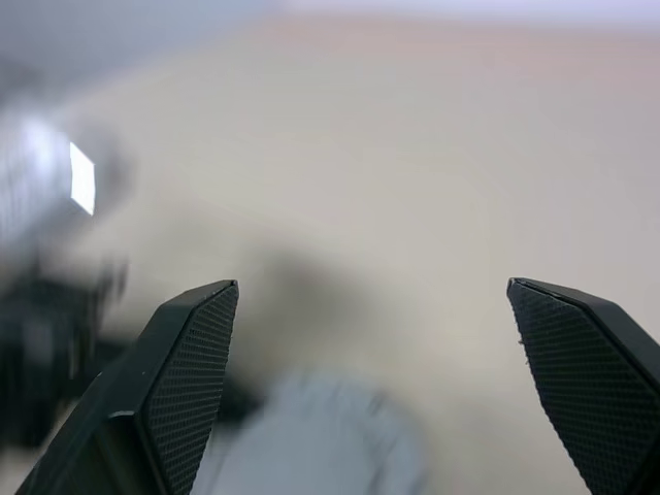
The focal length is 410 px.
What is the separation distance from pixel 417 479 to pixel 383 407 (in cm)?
3.6

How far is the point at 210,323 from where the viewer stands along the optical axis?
0.09 m

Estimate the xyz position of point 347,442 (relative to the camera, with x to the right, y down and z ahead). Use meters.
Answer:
(0.010, 0.084, 0.173)

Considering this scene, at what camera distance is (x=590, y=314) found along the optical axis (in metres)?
0.08

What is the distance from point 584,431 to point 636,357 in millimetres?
18

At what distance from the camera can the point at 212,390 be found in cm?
8.6

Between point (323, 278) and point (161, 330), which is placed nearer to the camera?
point (161, 330)

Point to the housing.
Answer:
(320, 434)

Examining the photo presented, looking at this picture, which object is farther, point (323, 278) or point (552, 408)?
point (323, 278)

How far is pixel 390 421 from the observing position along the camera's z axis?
179mm

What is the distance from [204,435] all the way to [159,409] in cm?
2.2

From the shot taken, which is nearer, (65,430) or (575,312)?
(65,430)

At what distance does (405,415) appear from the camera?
18.9 centimetres

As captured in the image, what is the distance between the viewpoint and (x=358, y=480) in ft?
0.53

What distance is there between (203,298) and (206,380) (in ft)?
0.05

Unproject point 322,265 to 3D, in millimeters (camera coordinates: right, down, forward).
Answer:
(-1, 12, 277)

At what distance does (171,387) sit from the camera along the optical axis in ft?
0.21

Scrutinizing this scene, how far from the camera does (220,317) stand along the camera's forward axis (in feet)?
0.30
